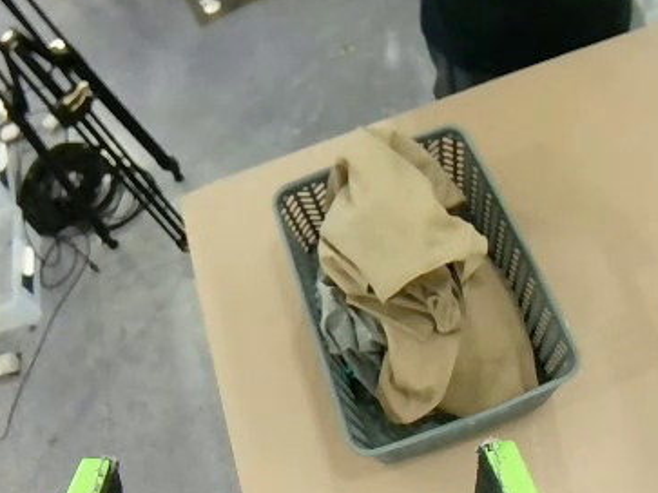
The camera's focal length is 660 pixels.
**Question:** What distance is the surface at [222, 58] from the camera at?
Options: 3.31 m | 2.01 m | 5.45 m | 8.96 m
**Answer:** 2.01 m

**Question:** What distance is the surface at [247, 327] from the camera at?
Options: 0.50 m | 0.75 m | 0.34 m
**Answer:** 0.75 m

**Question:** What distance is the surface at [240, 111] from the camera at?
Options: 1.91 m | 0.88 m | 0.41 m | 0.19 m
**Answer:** 1.91 m

